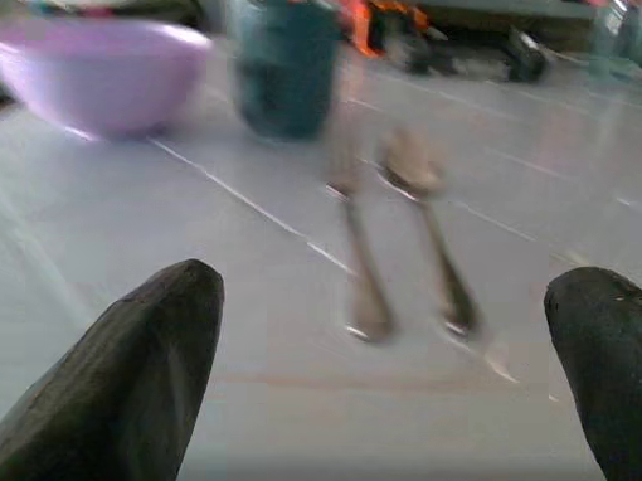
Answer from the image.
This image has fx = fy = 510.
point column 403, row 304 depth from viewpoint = 220 millimetres
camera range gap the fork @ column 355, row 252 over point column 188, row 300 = 168 millimetres
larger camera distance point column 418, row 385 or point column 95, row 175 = point column 95, row 175
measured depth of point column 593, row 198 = 336 millimetres
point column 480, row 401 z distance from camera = 174 millimetres
